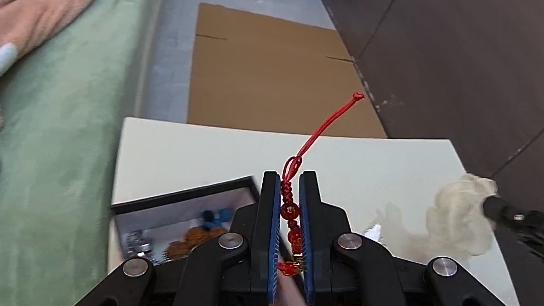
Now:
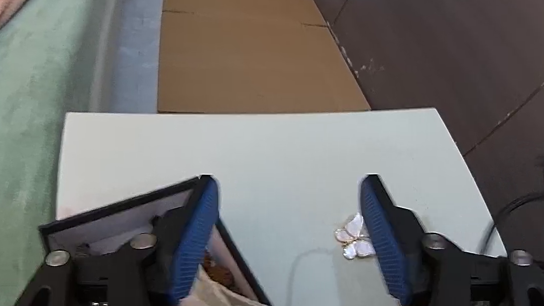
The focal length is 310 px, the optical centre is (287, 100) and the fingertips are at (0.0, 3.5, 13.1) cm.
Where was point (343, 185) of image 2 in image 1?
[358, 200]
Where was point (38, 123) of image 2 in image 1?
[96, 123]
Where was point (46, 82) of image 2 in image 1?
[104, 88]
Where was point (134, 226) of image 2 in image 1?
[189, 217]
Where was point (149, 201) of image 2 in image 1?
[203, 195]
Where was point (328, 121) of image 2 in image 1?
[350, 144]
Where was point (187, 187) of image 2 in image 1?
[238, 185]
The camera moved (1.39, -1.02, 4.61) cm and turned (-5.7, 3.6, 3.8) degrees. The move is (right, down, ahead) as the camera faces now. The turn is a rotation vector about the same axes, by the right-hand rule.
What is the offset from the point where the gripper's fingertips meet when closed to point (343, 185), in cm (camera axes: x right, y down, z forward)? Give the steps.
Same point in image 1: (358, 200)
Lens distortion: too large to triangulate
Depth by eye ≈ 27.7 cm
Right of the camera ≈ 5.2 cm
Down from the camera ≈ 7.9 cm
Offset = (right, down, depth) - fingertips = (5.2, 7.9, 27.7) - (0.0, 3.5, 13.1) = (5.2, 4.4, 14.6) cm
If I closed now, would that point be between the fingertips? no
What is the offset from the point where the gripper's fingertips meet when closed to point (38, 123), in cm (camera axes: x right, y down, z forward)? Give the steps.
Same point in image 1: (96, 123)
Lens distortion: too large to triangulate
Depth by eye ≈ 20.5 cm
Right of the camera ≈ -21.7 cm
Down from the camera ≈ 2.0 cm
Offset = (right, down, depth) - fingertips = (-21.7, 2.0, 20.5) - (0.0, 3.5, 13.1) = (-21.7, -1.5, 7.4) cm
If I closed now, would that point be between the fingertips? no
